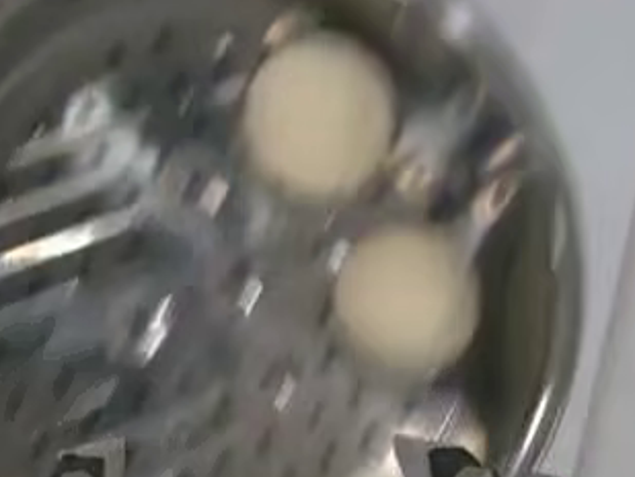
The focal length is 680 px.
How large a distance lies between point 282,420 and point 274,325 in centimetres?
4.7

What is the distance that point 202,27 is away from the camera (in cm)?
34.6

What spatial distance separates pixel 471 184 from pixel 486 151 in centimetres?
1.7

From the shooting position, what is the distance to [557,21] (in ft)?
1.927

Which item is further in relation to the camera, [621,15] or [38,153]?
[621,15]

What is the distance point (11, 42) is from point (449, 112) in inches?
8.07

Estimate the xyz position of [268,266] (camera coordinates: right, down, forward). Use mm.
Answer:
(-26, 14, 341)

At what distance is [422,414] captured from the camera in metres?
0.353

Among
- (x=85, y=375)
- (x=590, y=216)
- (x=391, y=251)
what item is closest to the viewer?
(x=85, y=375)

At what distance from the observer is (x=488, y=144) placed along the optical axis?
0.334m

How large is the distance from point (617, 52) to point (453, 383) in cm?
38.0

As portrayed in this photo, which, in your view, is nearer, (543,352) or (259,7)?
(543,352)

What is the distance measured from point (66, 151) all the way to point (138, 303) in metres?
0.079

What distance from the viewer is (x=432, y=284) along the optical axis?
1.080 feet

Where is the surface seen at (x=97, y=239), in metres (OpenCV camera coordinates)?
(-0.104, 0.000, 0.312)

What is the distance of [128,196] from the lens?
0.321m

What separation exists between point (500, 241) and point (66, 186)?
8.07 inches

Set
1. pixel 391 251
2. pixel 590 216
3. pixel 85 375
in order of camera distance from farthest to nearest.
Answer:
pixel 590 216
pixel 391 251
pixel 85 375

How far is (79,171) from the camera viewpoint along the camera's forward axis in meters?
0.314

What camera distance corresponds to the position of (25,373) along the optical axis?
0.291 m

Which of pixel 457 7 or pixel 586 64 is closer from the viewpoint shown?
pixel 457 7

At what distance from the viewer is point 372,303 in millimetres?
331

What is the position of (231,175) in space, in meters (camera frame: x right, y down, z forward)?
(-0.044, -0.031, 0.341)
